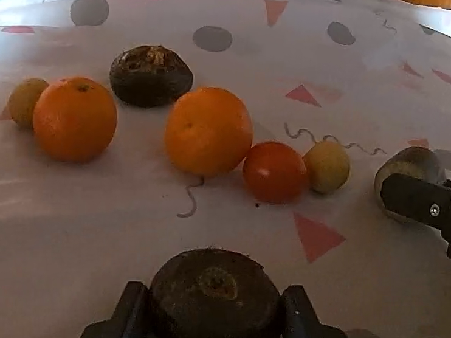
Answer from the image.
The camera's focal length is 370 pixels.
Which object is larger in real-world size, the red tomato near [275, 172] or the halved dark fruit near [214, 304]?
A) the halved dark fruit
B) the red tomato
A) the halved dark fruit
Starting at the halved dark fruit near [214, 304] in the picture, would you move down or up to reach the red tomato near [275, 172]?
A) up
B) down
A) up
